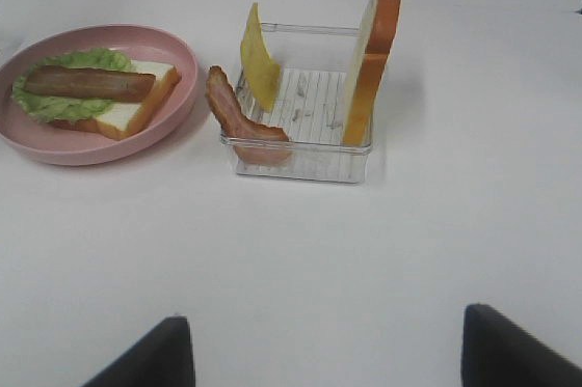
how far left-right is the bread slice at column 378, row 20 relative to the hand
Should be 53 millimeters to the right.

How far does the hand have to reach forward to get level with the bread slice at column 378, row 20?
336 millimeters.

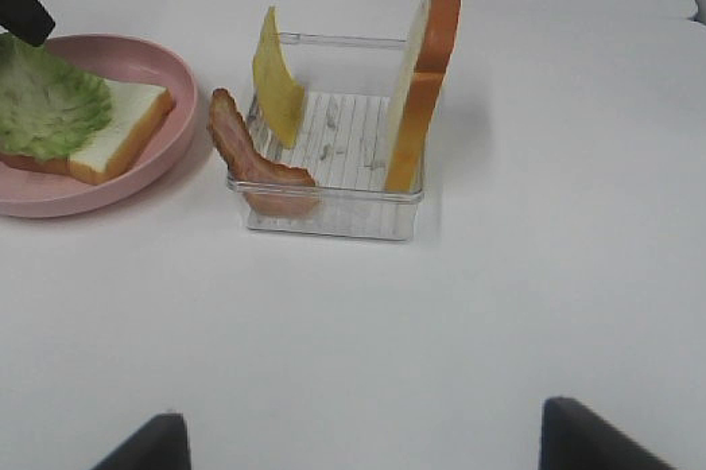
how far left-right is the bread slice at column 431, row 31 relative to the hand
Should be 53 millimeters to the right.

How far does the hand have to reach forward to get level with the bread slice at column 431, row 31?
335 millimeters.

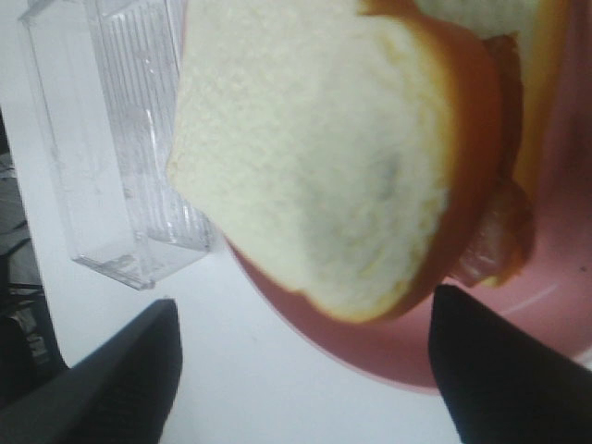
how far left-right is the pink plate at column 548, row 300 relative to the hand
Should be 79 millimeters to the right.

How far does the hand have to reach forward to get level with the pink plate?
23 millimeters.

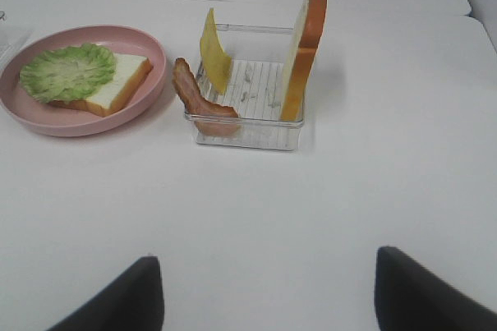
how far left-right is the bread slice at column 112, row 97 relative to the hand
Should be 172 millimeters to the left.

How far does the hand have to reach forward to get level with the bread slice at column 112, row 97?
396 millimeters.

